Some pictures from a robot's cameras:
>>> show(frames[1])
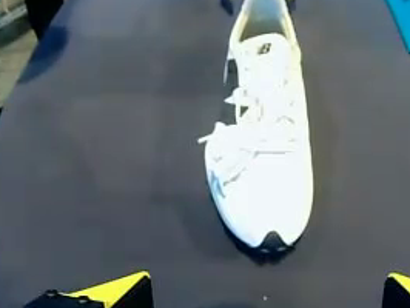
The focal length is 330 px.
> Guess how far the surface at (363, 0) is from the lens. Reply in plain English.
Estimated at 51.1 cm.
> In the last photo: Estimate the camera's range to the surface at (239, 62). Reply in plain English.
Roughly 31.3 cm from the viewpoint.
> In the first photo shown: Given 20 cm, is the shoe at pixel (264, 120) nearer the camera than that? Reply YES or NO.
NO
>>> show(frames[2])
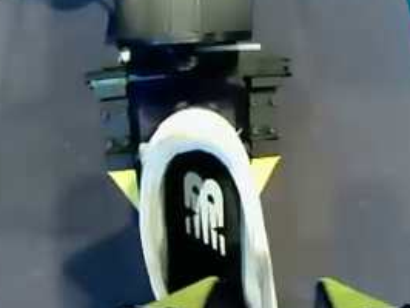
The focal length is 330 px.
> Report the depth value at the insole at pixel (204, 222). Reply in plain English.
23.1 cm or so.
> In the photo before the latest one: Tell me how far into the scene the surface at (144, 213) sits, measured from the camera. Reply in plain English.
34.3 cm from the camera.
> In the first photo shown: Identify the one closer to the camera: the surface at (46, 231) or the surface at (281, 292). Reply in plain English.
Closer: the surface at (281, 292)
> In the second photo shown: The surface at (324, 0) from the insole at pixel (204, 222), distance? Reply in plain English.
Around 24.5 cm, point to point.
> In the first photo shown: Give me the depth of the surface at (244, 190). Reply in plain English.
About 27.5 cm.
